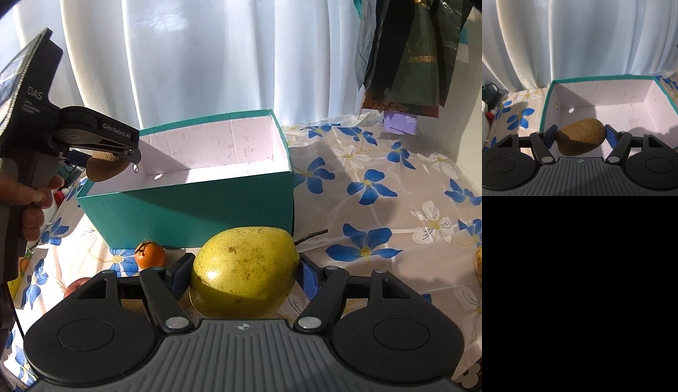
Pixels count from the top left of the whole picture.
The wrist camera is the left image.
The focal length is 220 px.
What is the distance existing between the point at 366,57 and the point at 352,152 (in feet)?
0.687

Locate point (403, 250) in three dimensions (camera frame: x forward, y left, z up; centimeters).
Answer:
(24.4, -21.6, -6.4)

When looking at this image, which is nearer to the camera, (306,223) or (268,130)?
(306,223)

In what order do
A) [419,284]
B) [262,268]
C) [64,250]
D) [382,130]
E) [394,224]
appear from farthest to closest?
[382,130] > [64,250] > [394,224] > [419,284] > [262,268]

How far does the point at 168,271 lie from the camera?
0.323 ft

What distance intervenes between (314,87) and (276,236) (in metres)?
0.513

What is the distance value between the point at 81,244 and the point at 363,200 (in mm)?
493

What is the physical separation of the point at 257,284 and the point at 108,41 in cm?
55.4

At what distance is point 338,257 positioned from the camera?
259 millimetres

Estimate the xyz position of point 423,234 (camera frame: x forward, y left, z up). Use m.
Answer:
(0.255, -0.269, -0.046)

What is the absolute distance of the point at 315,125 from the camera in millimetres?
541

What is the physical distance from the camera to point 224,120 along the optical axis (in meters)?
0.384

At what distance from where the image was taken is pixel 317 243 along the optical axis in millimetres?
279

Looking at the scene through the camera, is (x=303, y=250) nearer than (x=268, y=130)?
Yes

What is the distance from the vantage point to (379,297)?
0.064 meters

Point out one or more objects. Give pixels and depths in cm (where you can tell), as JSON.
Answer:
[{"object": "tangerine", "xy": [150, 254], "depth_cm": 25.8}, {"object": "yellow pear", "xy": [245, 271], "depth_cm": 9.8}, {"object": "red apple", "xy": [75, 285]}, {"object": "kiwi", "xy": [104, 169]}, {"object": "flowered tablecloth", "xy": [376, 187], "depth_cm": 34.5}]

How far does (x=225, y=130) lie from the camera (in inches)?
15.57

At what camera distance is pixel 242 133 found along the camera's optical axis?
399 millimetres
